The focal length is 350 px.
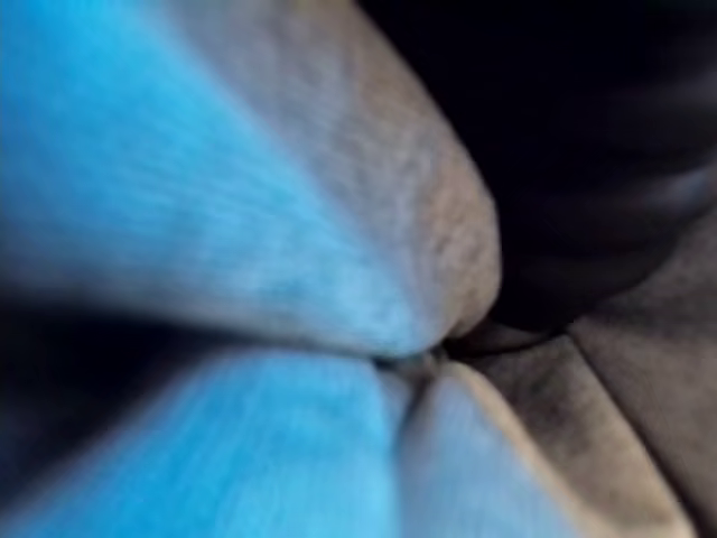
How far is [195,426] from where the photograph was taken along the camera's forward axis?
0.132ft

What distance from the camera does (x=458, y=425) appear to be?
0.056 m

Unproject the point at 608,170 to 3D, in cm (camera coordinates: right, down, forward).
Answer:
(4.3, -2.1, 6.2)

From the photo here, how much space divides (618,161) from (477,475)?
5.7 centimetres

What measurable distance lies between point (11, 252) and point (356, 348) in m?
0.042

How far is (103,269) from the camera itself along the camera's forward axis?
0.131 ft

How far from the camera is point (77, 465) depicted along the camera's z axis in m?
0.037

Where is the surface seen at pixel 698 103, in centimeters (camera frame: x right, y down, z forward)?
(5.2, -2.9, 5.5)

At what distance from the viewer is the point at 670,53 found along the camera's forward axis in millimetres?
50

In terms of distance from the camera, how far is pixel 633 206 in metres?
0.065

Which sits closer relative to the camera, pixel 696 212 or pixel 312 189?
pixel 312 189

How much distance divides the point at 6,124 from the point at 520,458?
0.251ft

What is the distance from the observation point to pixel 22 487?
1.43 inches

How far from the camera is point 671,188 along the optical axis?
0.064 m

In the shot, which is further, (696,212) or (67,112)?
(696,212)

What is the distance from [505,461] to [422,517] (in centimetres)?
1.8

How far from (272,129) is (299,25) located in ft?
0.042

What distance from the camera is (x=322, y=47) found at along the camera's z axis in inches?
1.75

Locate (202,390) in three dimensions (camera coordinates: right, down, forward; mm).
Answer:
(-20, 13, 44)

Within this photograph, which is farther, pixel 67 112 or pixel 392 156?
pixel 392 156
